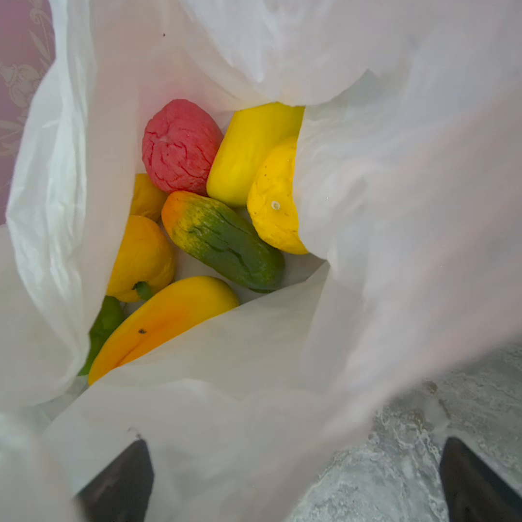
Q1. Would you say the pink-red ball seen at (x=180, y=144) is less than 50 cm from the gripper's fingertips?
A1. Yes.

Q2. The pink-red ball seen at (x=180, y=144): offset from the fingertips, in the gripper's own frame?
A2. 8.5 cm to the left; 5.6 cm up; 21.0 cm forward.

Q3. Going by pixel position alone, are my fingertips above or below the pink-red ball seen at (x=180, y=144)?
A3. Below.

